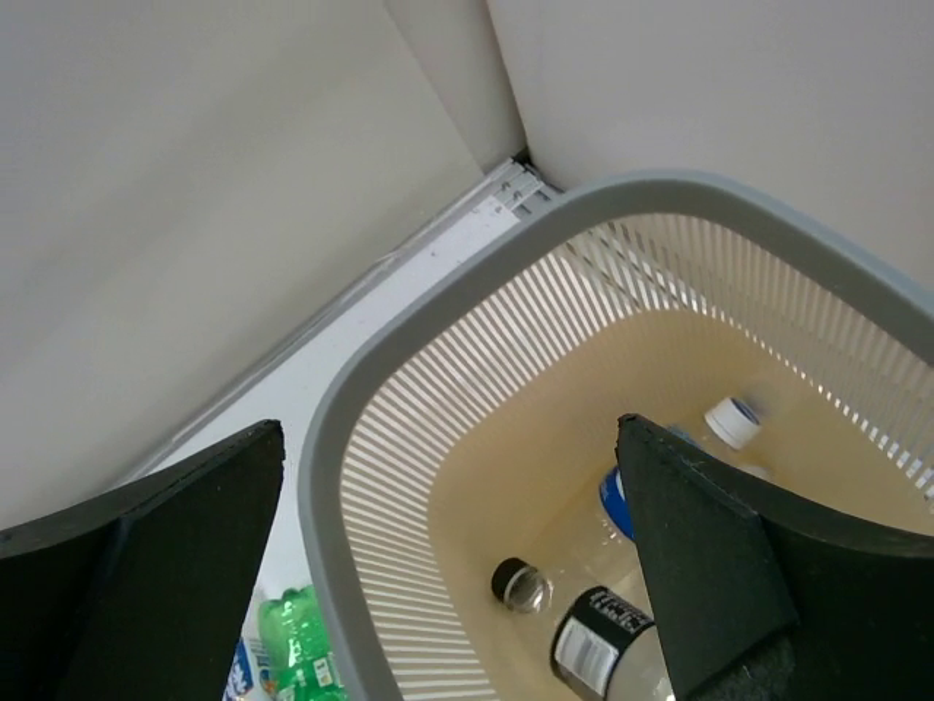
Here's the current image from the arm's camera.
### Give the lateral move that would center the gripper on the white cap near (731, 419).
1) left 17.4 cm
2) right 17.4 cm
2) right 17.4 cm

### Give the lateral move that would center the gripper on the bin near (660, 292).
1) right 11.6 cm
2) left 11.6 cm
1) right 11.6 cm

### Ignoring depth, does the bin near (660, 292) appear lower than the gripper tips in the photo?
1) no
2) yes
1) no

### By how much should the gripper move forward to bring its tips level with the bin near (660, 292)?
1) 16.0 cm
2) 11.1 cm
1) 16.0 cm

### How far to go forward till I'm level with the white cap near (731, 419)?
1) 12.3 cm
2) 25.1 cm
1) 12.3 cm

